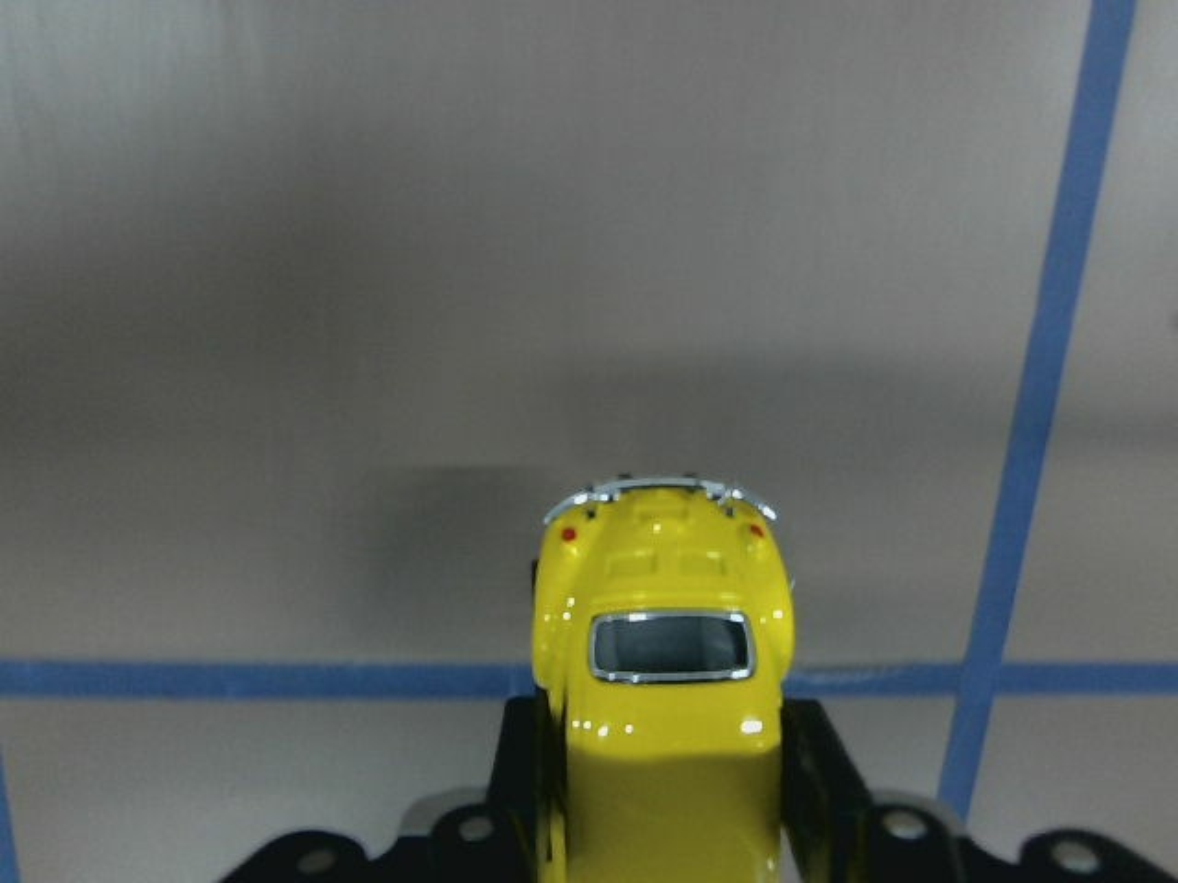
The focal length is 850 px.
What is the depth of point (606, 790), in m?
0.13
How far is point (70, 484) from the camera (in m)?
0.19
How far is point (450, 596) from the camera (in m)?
0.20
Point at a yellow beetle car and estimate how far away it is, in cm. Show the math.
Position in the image: (665, 611)
Endpoints: (536, 679), (781, 679)
Size in the image = 781 - 536 = 245 px
Physical size ≈ 3.9 cm
Distance from the camera = focal length × physical size / size in the image = 850 × 3.9 / 245 = 13.5 cm
